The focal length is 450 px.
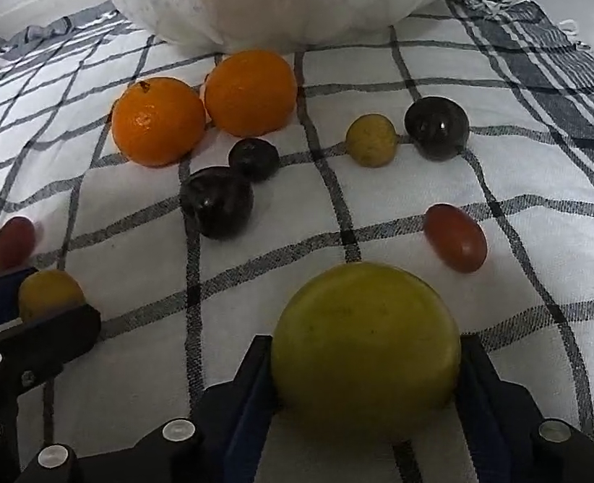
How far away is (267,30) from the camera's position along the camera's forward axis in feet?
0.773

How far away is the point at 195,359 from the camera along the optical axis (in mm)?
141

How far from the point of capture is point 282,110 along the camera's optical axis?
8.09 inches

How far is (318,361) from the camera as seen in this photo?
0.314 feet

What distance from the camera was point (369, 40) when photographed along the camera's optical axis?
0.275 m

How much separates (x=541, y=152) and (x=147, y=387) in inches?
7.57

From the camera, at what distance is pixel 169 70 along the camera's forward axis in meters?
0.285

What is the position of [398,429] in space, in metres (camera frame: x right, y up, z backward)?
(0.022, -0.043, -0.093)

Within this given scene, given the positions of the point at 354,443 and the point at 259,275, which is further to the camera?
the point at 259,275

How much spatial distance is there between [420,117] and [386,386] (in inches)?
5.10

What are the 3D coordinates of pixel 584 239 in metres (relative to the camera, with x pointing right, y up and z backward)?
(0.111, 0.000, -0.148)

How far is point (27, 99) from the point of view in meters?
0.306

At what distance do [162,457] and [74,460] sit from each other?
20 millimetres

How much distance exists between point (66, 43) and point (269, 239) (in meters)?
0.366

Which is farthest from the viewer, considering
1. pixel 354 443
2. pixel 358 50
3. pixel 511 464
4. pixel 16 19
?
pixel 16 19

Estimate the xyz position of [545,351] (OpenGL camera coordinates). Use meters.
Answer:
(0.077, -0.036, -0.122)

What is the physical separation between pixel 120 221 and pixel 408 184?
0.128 metres

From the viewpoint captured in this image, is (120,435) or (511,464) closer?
(511,464)

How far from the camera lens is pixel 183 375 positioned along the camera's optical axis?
13.8 centimetres

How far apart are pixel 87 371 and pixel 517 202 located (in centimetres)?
17.8

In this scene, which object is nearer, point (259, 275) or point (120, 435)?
point (120, 435)

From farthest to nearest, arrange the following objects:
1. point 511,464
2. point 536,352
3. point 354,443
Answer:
point 536,352 > point 354,443 > point 511,464

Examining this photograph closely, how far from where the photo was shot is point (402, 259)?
156 millimetres
